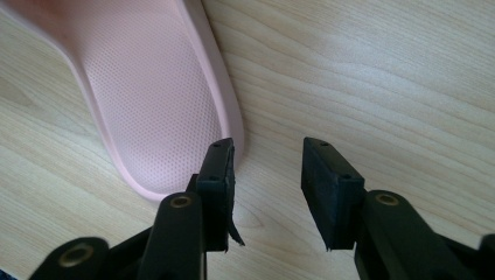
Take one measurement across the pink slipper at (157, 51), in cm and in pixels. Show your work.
True size ≈ 9.2 cm
Edge pixels: (88, 103), (205, 17)
Apparent size = √((205 - 88)² + (103 - 17)²) = 145 px
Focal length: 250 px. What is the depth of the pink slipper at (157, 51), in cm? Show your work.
Distance = focal length × true size / apparent size = 250 × 9.2 / 145 = 15.9 cm
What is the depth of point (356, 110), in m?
0.17
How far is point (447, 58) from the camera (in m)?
0.16
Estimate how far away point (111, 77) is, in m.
0.15
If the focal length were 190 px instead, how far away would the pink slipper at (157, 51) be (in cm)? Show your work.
Distance = focal length × true size / apparent size = 190 × 9.2 / 145 = 12.1 cm
